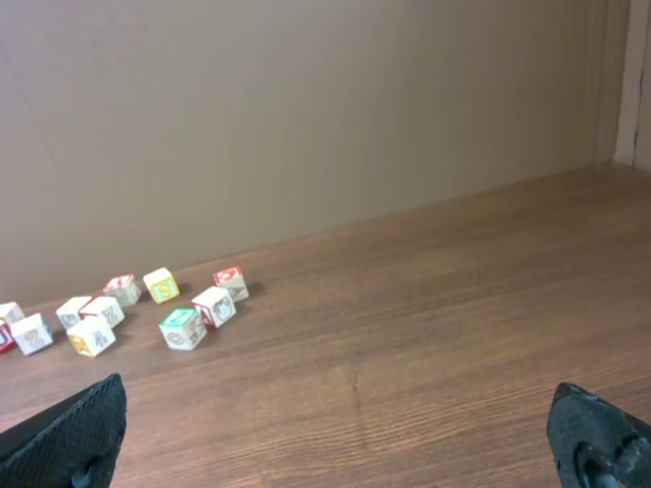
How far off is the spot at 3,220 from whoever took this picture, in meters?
Depth: 0.572 m.
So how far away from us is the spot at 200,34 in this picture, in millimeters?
It's about 512 mm away.
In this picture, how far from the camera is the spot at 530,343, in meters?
Around 0.350 m.
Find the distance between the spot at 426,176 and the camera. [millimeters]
It's about 622 mm away.
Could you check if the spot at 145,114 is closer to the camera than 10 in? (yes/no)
No
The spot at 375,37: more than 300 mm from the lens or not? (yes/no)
Yes
